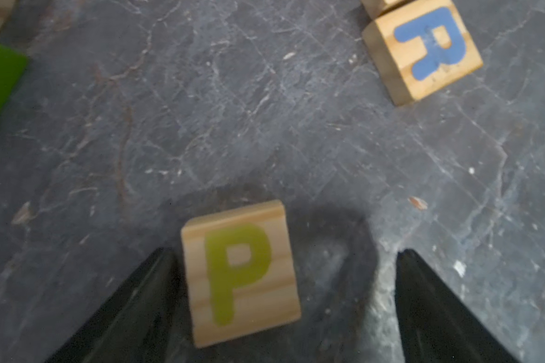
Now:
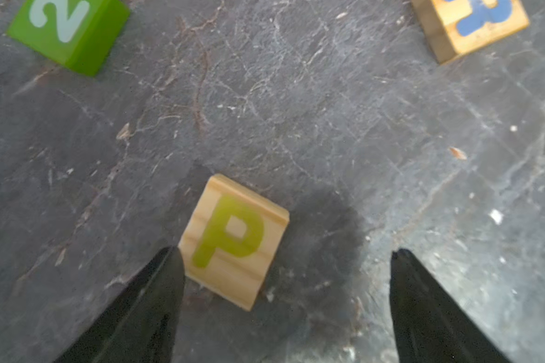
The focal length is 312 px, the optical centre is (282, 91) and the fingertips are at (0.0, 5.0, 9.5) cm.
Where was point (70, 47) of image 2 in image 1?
out of view
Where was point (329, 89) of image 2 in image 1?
[279, 142]
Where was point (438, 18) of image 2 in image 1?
[393, 61]
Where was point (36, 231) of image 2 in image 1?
out of view
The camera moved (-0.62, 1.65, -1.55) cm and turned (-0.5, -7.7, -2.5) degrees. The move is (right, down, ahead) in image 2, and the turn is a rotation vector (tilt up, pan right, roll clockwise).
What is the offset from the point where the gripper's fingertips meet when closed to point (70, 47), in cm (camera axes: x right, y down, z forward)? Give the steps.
Match in image 1: out of view, so can't triangulate
Depth by eye ≈ 11.1 cm
Right of the camera = (x - centre x) * depth / focal length = (70 - 282) * 11.1 / 312 = -7.5 cm
Down from the camera = (y - centre y) * depth / focal length = (47 - 91) * 11.1 / 312 = -1.6 cm
From the fingertips = (right, down, depth) - fingertips = (-7.5, -1.6, 11.1) - (0.0, 5.0, 9.5) = (-7.5, -6.6, 1.6) cm
Is that point where the fingertips would close? no
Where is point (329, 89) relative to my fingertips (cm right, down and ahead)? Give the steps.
Match in image 1: (279, 142)
Lens distortion: small
With the camera's turn undone = (279, 142) rotated by (0.5, 7.7, 2.5) degrees = (319, 140)
Parallax in y = 140 - 89 = 51 px
Pixels from centre = 140 - 91 = 49 px
Depth = (focal length * move down - pixels from centre * move ahead) / parallax = (312 * 1.65 - 49 * (-1.55)) / 51 = (514.8 - (-75.95)) / 51 = 590.75 / 51 = 11.6 cm
Right of the camera = (x - centre x) * depth / focal length = (329 - 282) * 11.6 / 312 = 1.7 cm
Down from the camera = (y - centre y) * depth / focal length = (89 - 91) * 11.6 / 312 = -0.1 cm
From the fingertips = (right, down, depth) - fingertips = (1.7, -0.1, 11.6) - (0.0, 5.0, 9.5) = (1.7, -5.1, 2.1) cm
Is that point where the fingertips would close? no
